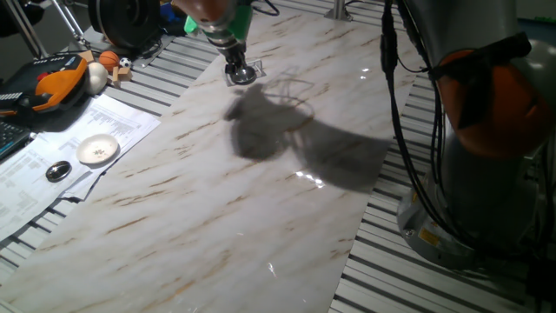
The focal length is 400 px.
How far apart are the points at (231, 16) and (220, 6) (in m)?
0.07
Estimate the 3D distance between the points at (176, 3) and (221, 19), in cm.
10.1
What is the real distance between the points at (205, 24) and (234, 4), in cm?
7.2
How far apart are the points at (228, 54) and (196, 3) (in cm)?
24.1
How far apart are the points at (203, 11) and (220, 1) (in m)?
0.04
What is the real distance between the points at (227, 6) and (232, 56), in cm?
20.1
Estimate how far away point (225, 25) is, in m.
0.84
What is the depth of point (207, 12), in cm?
76.7
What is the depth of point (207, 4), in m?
0.74
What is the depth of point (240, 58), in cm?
102.3
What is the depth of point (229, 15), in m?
0.82
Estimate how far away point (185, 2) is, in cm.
72.8
